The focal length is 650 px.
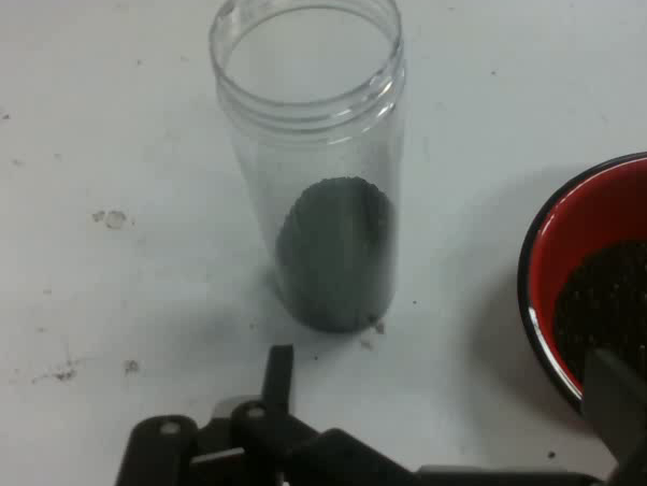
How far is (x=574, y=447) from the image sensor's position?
1.007 ft

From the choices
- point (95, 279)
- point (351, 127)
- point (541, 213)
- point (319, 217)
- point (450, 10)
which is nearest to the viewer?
point (351, 127)

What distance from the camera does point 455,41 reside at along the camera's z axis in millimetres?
442

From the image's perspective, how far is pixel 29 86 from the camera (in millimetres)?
453

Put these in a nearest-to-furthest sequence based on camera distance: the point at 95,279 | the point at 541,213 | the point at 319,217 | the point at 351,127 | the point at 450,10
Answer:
the point at 351,127 → the point at 319,217 → the point at 541,213 → the point at 95,279 → the point at 450,10

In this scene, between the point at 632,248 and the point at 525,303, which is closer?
the point at 525,303

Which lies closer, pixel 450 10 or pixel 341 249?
pixel 341 249

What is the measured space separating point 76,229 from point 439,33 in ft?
0.88

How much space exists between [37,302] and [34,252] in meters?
0.03

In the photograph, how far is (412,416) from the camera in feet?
1.05

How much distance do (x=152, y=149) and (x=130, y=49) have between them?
0.304 ft

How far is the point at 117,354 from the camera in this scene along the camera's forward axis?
0.35m

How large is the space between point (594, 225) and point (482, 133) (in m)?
0.10

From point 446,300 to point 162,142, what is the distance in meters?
0.21

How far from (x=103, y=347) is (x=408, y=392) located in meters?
0.16

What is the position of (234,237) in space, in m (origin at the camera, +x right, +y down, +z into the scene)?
(-0.052, -0.003, 0.380)

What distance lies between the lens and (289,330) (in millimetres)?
348

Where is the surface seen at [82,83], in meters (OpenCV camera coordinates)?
(-0.165, -0.109, 0.451)

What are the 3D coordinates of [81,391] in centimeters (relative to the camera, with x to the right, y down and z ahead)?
(-12.6, 7.8, 34.1)

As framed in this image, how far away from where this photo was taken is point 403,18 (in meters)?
0.46

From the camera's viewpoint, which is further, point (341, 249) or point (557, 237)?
point (557, 237)

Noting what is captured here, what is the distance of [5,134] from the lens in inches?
17.06

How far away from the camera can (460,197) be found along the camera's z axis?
38.1cm
